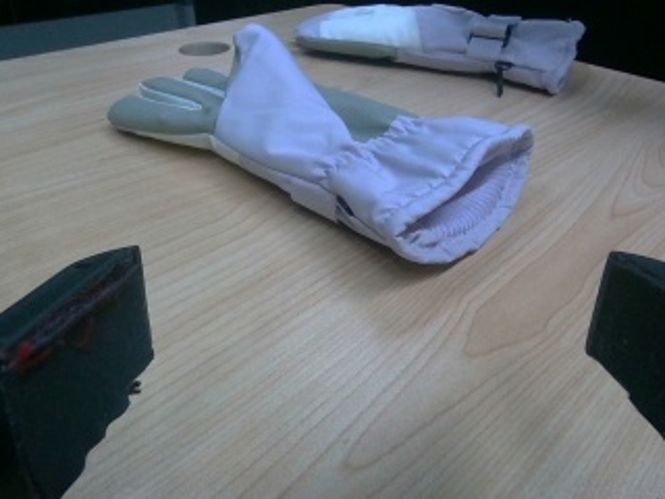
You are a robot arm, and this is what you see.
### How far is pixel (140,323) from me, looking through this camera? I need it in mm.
It's 81 mm away.

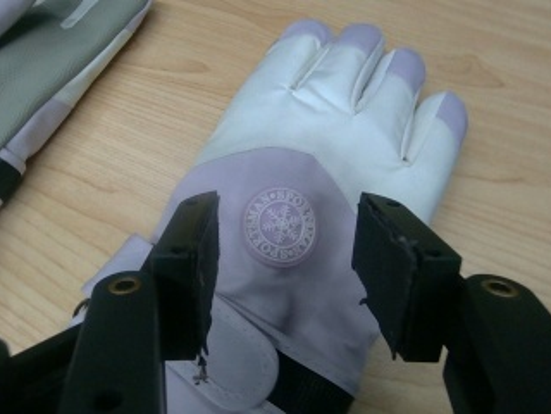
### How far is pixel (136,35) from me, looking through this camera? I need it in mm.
It's 236 mm away.

